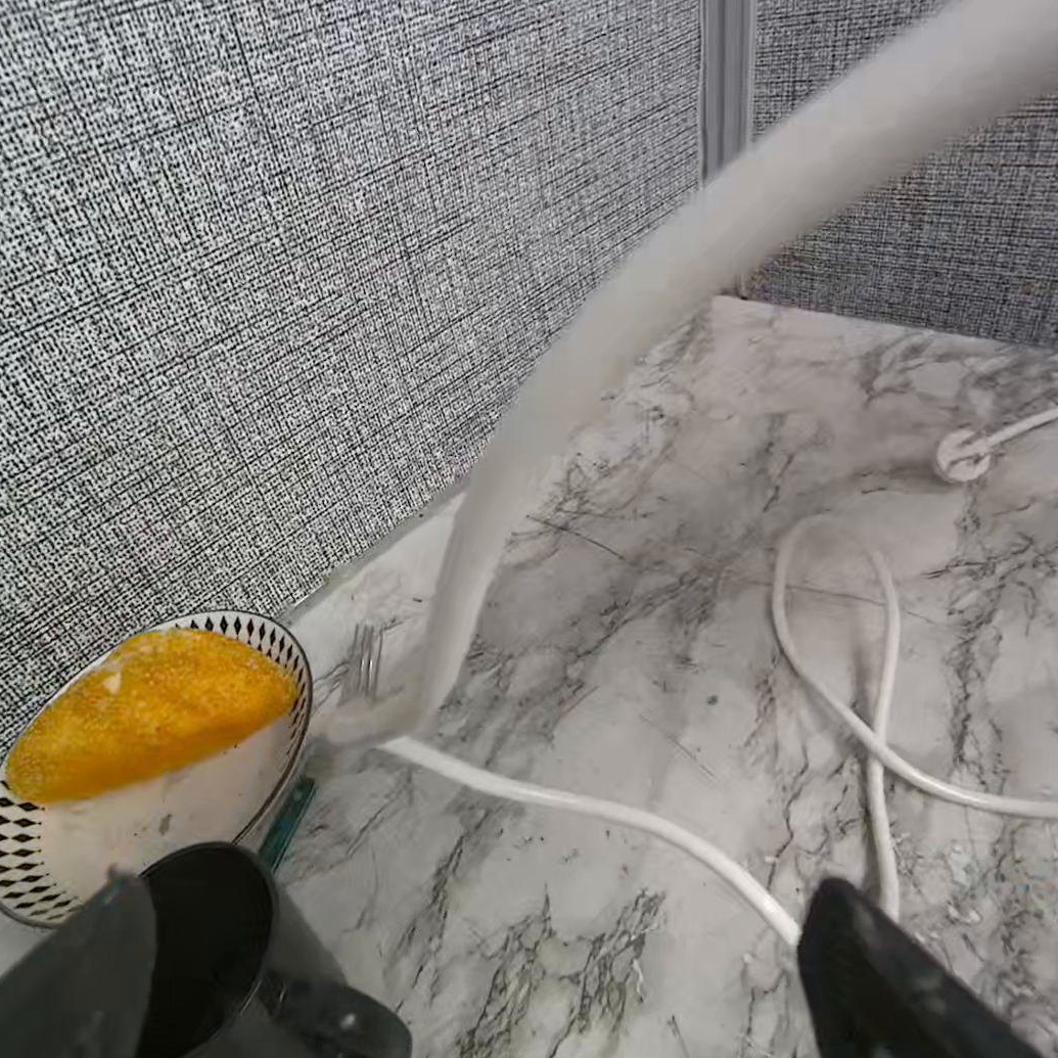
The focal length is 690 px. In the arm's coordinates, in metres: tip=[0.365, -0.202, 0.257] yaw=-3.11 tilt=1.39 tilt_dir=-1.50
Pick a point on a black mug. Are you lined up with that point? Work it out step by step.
Black mug: pixel (257, 1019)
Going straight down, the gripper lands: below the image
Gap right in the image ≈ -0.111 m
Gap up in the image ≈ 0.050 m
Image right, in the arm's axes = (cos(yaw), sin(yaw)) = (cos(-3.11), sin(-3.11)) = (-1.000, -0.032)
Image up, in the arm's axes = (-sin(yaw), cos(yaw)) = (0.032, -1.000)
Move = gap right * image right + gap up * image up = -0.111 * (-1.000, -0.032) + 0.050 * (0.032, -1.000) = (0.113, -0.046) m
New position = tip + move = (0.365, -0.202) + (0.113, -0.046) = (0.478, -0.248) m
Distance to move = sqrt(0.113^2 + (-0.046)^2) = 0.122 m
Lined up (within 0.02 m)? 0.122 >= 0.02, so no
